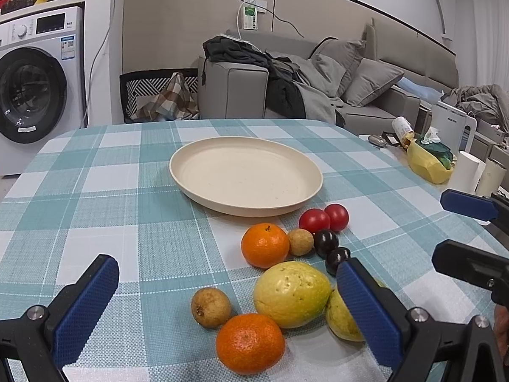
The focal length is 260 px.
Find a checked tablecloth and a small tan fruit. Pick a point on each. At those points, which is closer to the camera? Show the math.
Checked tablecloth: at (98, 187), depth ≈ 31.1 cm
Small tan fruit: at (301, 241), depth ≈ 22.2 cm
Comparison: 22.2 < 31.1
Closer: small tan fruit
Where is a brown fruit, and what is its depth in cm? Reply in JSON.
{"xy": [211, 307], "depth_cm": 15.6}
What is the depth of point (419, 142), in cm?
69.2
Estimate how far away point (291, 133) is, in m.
0.541
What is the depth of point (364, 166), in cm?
42.8
